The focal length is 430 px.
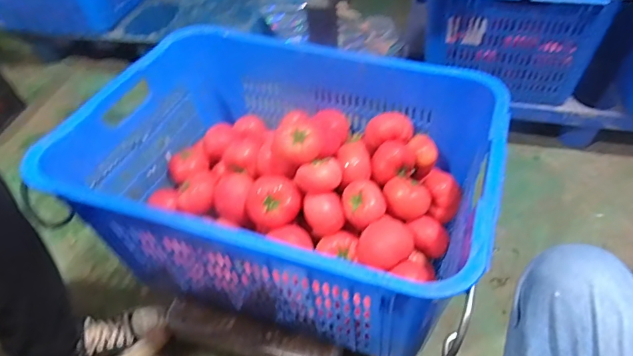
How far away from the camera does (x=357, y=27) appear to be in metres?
1.421

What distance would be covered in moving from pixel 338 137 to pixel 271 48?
0.721 feet

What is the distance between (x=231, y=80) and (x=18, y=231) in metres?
0.486

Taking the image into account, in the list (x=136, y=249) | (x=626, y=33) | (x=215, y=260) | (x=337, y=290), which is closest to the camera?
(x=337, y=290)

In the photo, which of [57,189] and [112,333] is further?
[112,333]

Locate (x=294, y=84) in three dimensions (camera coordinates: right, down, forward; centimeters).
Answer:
(-4.2, -18.7, 88.1)

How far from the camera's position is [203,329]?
2.666ft

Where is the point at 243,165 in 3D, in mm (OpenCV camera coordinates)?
(-130, -22, 795)

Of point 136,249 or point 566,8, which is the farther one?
point 566,8

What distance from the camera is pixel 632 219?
952mm

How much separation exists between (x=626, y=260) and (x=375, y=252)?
0.651 metres

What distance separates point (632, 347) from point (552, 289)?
0.079 meters

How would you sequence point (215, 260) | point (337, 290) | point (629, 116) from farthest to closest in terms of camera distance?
1. point (629, 116)
2. point (215, 260)
3. point (337, 290)

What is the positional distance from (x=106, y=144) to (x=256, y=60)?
32.0 cm

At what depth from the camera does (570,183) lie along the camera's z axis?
1.036m

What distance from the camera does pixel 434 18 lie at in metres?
1.006

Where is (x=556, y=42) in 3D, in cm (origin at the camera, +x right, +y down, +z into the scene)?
(54.2, -30.7, 94.0)

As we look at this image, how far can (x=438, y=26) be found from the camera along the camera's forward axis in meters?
1.010

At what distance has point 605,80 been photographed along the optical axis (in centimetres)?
100.2

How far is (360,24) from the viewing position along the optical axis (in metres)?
1.431

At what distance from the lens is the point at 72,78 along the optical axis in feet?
5.987

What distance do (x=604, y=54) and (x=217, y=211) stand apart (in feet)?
3.071

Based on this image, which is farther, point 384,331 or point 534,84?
point 534,84
